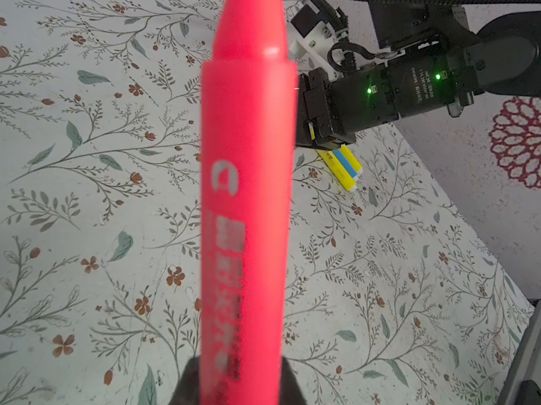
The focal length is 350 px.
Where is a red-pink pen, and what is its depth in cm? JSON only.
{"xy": [250, 74], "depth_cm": 5.0}
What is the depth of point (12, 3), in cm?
36.9
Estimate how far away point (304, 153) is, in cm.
48.4
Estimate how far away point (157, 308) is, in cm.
27.8
